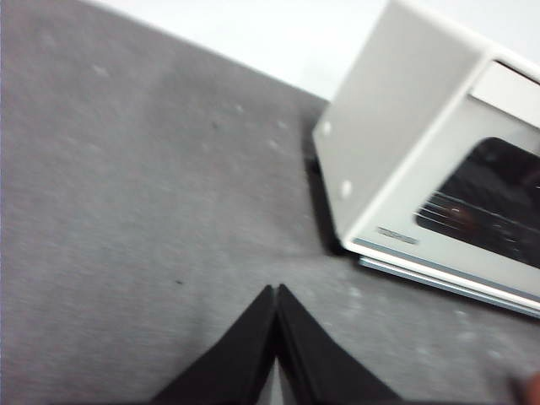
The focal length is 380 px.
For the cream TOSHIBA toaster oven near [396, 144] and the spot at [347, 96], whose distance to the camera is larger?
The farther one is the spot at [347, 96].
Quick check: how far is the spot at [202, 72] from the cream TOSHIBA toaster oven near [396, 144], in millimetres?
Looks like 377 millimetres.
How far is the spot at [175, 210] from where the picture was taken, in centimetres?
About 31.4 centimetres from the camera.
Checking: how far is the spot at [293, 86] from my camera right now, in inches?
Maybe 27.9 inches.
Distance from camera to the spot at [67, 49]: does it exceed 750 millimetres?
No.
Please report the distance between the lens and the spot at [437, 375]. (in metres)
About 0.299 metres.
